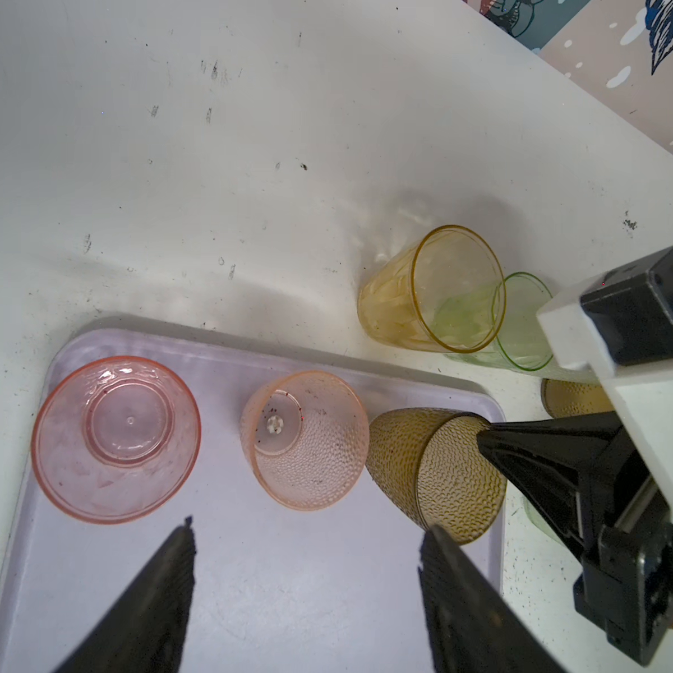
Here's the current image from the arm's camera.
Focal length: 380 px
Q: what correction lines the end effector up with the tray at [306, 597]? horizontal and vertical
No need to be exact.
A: right 2 millimeters; down 210 millimeters
